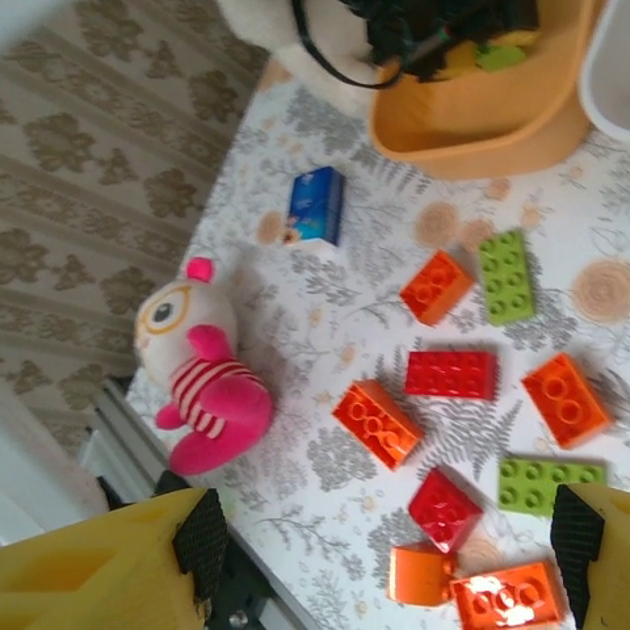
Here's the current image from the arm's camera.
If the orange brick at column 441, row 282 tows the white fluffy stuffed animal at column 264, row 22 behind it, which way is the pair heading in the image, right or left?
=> Right.
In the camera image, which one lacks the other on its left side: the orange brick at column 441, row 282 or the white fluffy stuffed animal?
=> The white fluffy stuffed animal.
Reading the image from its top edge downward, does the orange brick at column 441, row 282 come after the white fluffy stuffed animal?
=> Yes.
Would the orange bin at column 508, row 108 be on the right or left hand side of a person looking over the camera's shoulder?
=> Right.
